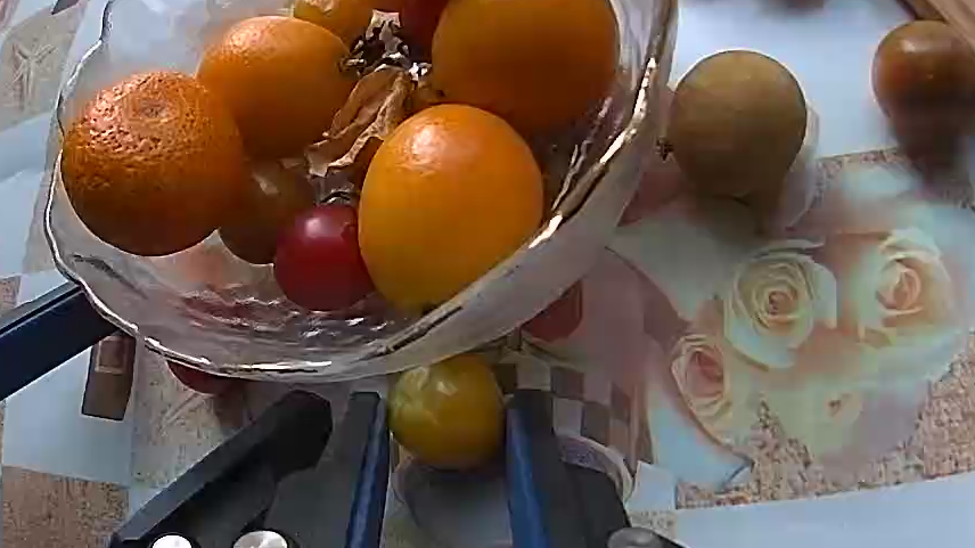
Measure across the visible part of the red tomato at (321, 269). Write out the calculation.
Physical size ~ 2.0 cm
Edge pixels: (308, 210), (330, 310)
Size in the image = sqrt((330 - 308)**2 + (310 - 210)**2) = 102 px
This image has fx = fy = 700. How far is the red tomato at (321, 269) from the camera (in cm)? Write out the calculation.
Depth = focal length * physical size / size in the image = 700 * 2.0 / 102 = 13.7 cm
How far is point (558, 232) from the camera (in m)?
0.09
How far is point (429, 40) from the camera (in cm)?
14.0
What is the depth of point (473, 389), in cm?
11.5
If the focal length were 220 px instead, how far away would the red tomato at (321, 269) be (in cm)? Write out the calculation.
Depth = focal length * physical size / size in the image = 220 * 2.0 / 102 = 4.3 cm
